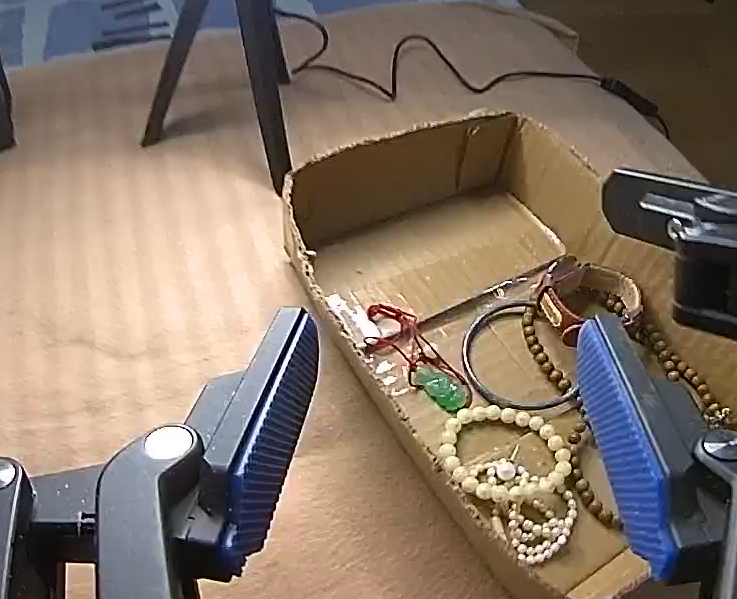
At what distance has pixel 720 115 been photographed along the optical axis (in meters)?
1.060

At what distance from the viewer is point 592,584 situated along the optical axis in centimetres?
24.3

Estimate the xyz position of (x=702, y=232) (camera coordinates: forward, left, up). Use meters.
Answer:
(0.100, -0.060, 0.010)

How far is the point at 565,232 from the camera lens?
36.8 cm

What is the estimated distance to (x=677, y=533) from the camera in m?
0.066

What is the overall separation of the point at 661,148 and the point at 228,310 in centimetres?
37.0

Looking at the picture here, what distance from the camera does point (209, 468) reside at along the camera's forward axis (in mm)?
85

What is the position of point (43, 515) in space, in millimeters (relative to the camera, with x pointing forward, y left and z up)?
(77, 47, -34)

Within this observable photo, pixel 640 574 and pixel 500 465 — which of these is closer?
pixel 640 574

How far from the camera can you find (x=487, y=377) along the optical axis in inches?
12.58

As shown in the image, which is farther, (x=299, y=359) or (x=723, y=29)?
(x=723, y=29)

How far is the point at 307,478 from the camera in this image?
285mm

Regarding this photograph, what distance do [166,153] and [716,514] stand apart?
1.370 feet

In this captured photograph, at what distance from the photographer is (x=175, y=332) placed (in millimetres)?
329

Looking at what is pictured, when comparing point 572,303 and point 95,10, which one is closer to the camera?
point 572,303

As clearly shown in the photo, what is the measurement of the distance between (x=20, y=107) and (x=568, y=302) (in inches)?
17.39

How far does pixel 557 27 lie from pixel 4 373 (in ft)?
1.961
